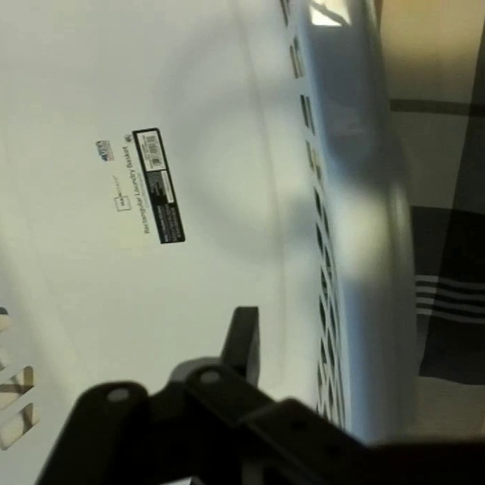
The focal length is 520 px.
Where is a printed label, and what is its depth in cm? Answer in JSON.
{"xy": [158, 187], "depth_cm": 44.0}
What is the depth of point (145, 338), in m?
0.49
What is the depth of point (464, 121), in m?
0.40
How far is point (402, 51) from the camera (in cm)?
38.1
